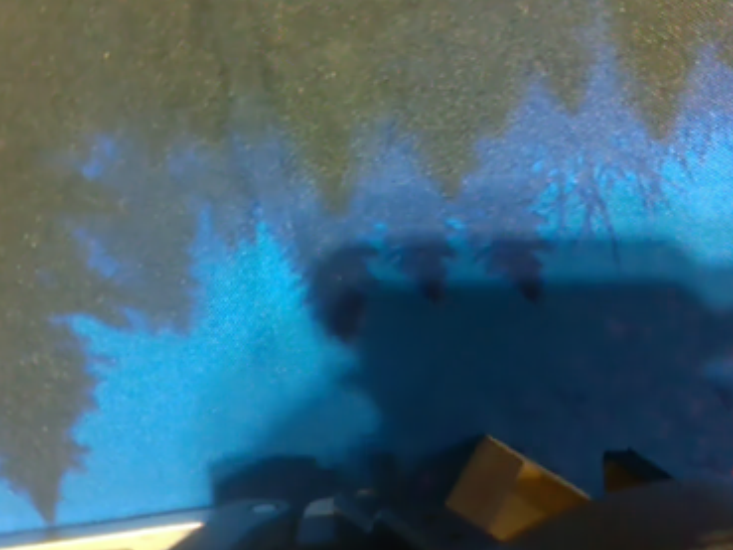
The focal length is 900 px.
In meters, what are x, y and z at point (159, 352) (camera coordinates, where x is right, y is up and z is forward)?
(-0.053, -0.020, 0.227)

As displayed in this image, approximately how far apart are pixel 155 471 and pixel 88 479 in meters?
0.02

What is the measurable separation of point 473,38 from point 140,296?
105mm

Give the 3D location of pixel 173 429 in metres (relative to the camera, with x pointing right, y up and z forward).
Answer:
(-0.049, -0.040, 0.230)

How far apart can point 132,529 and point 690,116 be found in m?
0.17

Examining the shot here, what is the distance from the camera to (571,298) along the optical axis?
0.23m

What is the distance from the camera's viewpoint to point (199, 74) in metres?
0.22

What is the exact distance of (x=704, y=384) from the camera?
0.780 ft

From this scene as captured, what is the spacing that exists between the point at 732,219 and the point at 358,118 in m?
0.10

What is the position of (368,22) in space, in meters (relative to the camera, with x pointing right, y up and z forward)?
(0.000, 0.062, 0.219)

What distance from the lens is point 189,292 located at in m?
0.23

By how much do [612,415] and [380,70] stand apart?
0.353 ft

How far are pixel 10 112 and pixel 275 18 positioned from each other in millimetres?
68

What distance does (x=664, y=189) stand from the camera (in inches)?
9.05

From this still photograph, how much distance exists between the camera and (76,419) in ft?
0.75

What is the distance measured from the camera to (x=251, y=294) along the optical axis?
22.7 cm

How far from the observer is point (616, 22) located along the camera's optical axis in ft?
0.73

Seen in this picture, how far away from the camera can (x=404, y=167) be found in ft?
0.74
